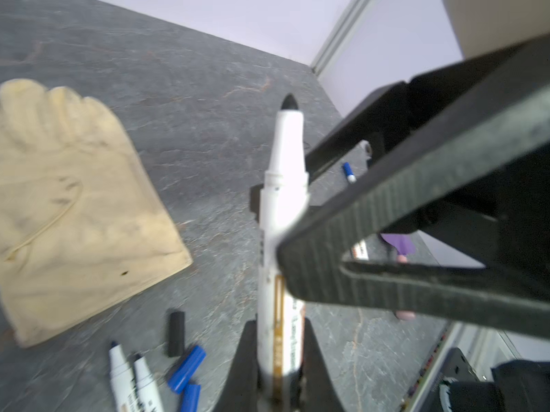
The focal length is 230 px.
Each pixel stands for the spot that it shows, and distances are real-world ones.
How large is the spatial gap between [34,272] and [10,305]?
2.4cm

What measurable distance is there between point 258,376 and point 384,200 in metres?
0.05

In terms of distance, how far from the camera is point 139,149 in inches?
11.34

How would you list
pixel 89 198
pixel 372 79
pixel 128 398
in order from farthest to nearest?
pixel 372 79 > pixel 89 198 > pixel 128 398

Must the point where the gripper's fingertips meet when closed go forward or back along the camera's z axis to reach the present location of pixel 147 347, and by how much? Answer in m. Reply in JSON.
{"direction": "forward", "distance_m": 0.108}

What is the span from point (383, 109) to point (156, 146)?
0.29m

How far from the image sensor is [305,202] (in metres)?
0.06

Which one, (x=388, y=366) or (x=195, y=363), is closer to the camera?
(x=195, y=363)

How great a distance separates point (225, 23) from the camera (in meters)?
0.51

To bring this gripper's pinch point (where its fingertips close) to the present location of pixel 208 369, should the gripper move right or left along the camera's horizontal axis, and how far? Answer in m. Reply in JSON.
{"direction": "left", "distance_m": 0.060}

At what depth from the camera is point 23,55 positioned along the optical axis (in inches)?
10.59

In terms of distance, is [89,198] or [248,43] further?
[248,43]

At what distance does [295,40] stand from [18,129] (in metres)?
0.64

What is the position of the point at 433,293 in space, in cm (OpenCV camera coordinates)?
(3.8, 2.0, 5.6)

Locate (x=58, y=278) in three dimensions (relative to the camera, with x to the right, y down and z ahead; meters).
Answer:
(-0.177, 0.056, 0.189)

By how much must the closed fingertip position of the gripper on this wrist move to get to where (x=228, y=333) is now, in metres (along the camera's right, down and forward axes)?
(-0.046, 0.074, 0.147)

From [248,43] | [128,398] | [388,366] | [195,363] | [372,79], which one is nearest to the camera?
[128,398]

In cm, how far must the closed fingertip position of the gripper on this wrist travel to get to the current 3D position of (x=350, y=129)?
8.6

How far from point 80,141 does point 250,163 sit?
0.698 ft

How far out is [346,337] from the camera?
0.31m

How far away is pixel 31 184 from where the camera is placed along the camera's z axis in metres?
0.21

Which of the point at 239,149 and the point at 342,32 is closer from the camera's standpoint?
the point at 239,149

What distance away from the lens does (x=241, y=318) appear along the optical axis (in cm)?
25.6

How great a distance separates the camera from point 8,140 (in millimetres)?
213

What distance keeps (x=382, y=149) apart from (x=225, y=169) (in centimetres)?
27.1

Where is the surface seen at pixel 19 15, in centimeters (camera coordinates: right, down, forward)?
(-32.9, -23.0, 29.1)

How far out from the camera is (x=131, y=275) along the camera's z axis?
0.709 ft
